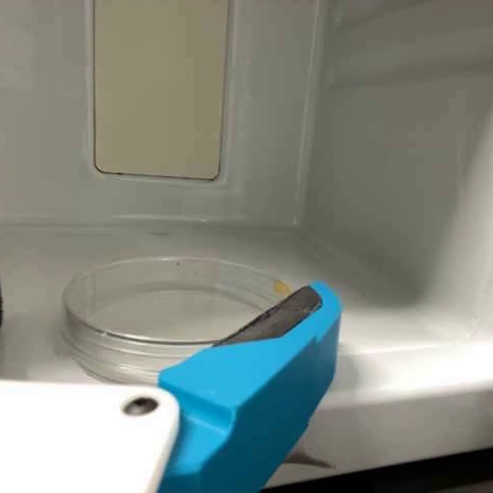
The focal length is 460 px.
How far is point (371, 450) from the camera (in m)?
0.174
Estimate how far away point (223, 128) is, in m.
0.389
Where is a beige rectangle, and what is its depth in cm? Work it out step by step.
Location: (159, 48)
Edge pixels: (95, 83), (223, 90)
Apparent size = √((223 − 95)² + (90 − 83)²) = 128 px
Physical size ≈ 9.7 cm
Depth = focal length × physical size ÷ apparent size = 460 × 9.7 ÷ 128 = 34.9 cm
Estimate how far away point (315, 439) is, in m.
0.165
